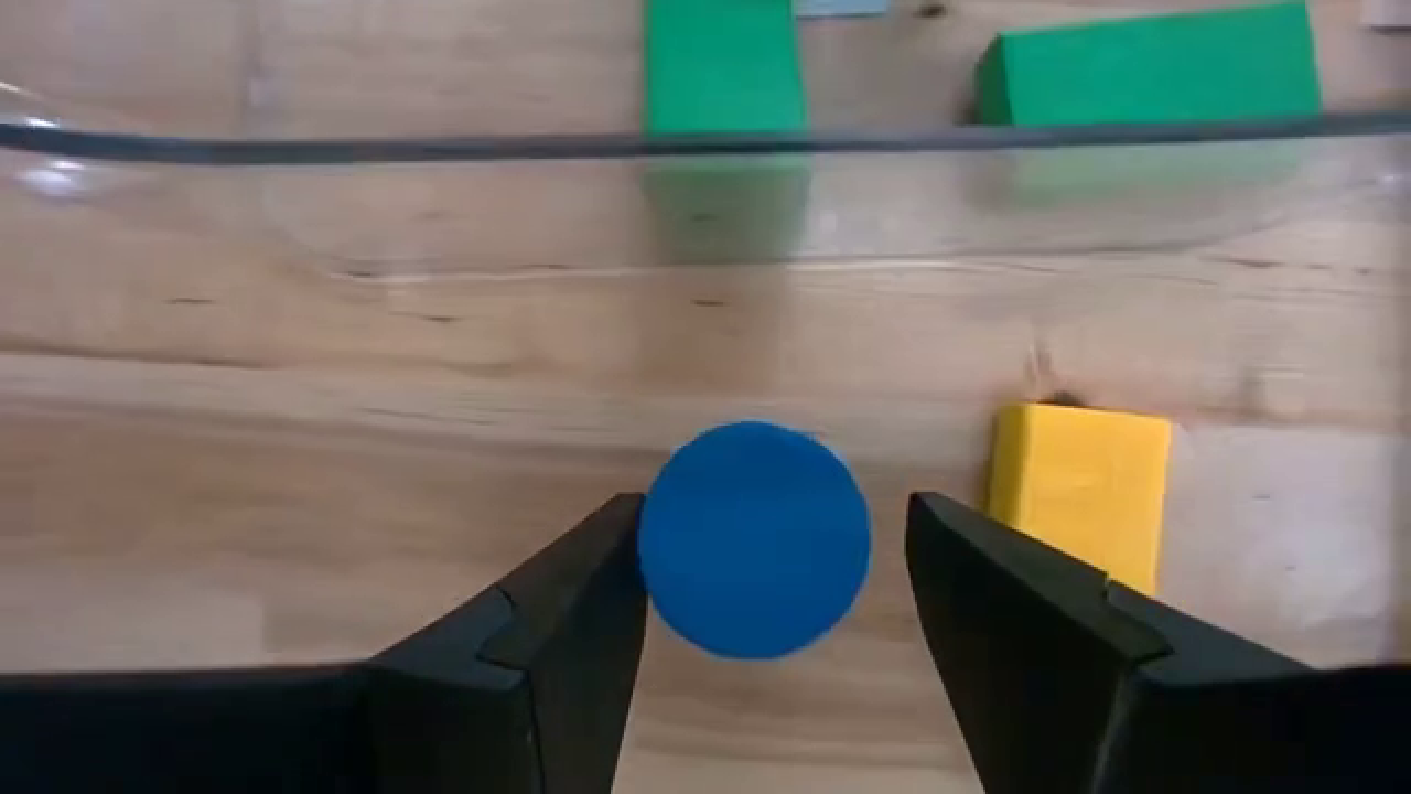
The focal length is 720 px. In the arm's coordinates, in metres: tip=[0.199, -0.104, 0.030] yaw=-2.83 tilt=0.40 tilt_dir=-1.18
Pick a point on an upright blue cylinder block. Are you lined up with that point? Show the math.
Upright blue cylinder block: pixel (755, 541)
Where the gripper would land: (789, 521)
Gap right in the picture ≈ -0.005 m
Gap up in the picture ≈ 0.000 m
Picture right, in the arm's axes = (cos(yaw), sin(yaw)) = (cos(-2.83), sin(-2.83)) = (-0.952, -0.307)
Picture up, in the arm's axes = (-sin(yaw), cos(yaw)) = (0.307, -0.952)
Move = gap right * picture right + gap up * picture up = -0.005 * (-0.952, -0.307) + 0.000 * (0.307, -0.952) = (0.005, 0.002) m
Goal = tip + move = (0.199, -0.104) + (0.005, 0.002) = (0.204, -0.102) m
Length of the move = sqrt(0.005^2 + 0.002^2) = 0.005 m
Lined up (within 0.02 m)? 0.005 < 0.02, so yes
